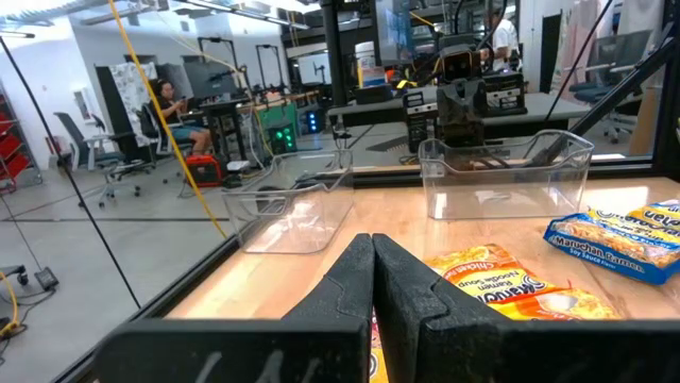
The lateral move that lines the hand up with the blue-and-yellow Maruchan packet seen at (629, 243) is 12.2 in right.
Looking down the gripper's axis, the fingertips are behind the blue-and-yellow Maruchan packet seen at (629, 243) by 9.6 in.
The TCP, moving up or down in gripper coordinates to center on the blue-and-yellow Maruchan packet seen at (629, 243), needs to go 4.9 in down.
